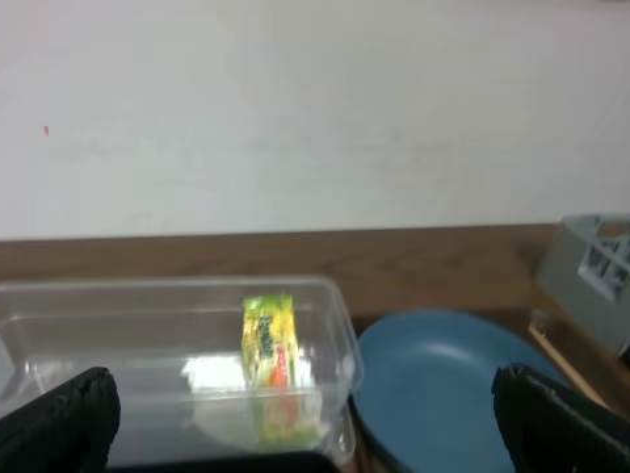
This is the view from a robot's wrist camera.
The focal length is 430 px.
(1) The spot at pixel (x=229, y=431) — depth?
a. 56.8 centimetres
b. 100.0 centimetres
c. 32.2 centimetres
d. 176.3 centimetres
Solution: c
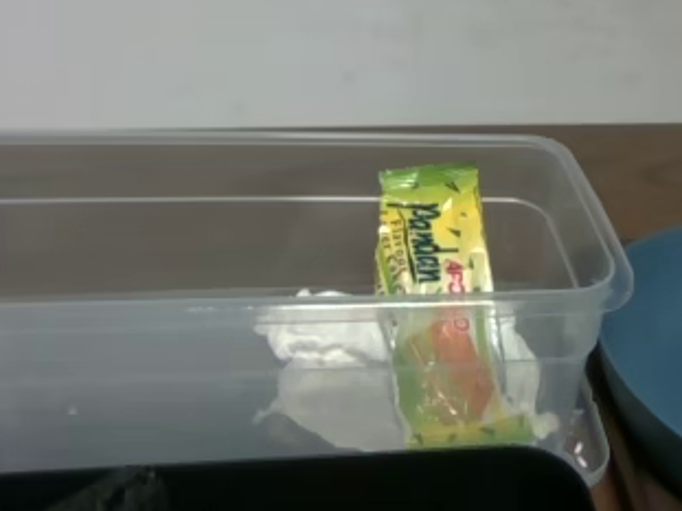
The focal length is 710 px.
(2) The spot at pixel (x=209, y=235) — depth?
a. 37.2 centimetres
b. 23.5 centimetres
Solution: a
